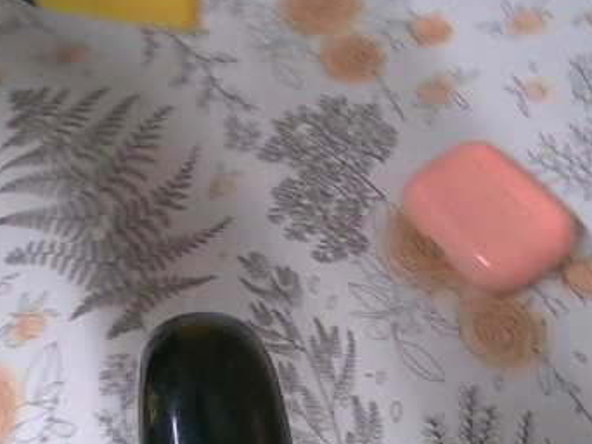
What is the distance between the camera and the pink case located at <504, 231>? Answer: Depth: 24.0 cm.
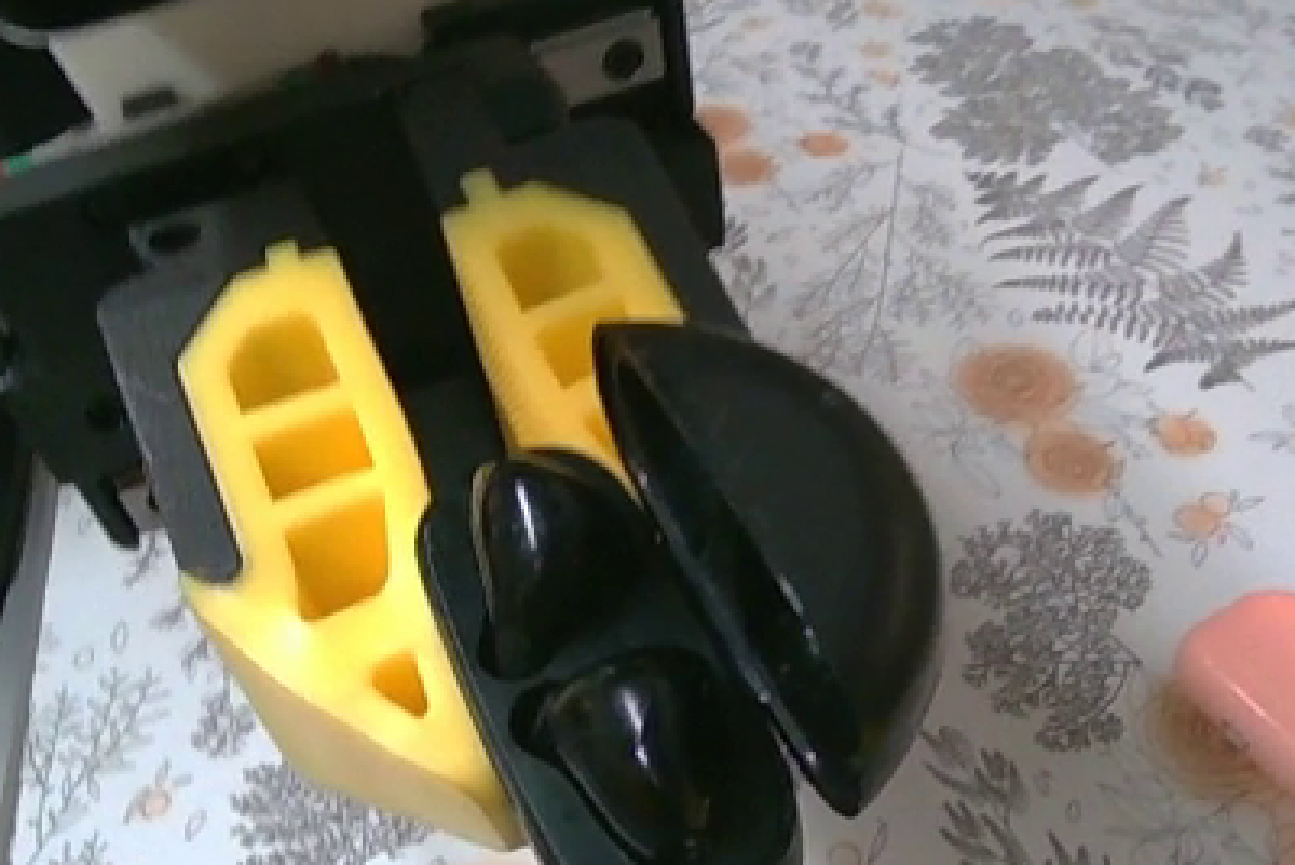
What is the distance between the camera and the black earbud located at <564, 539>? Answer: Depth: 10.4 cm.
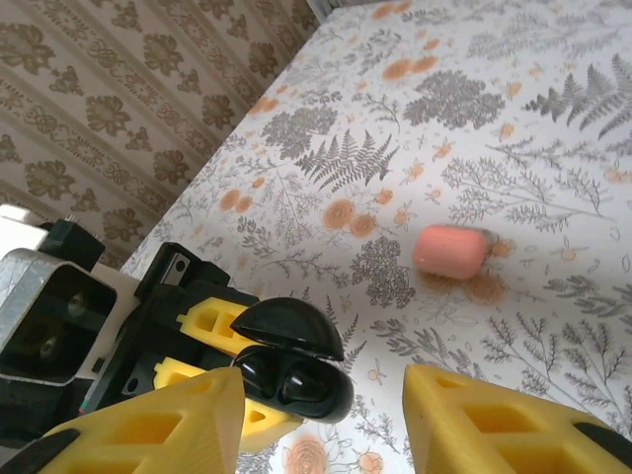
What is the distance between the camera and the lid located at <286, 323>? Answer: Depth: 13.7 cm.
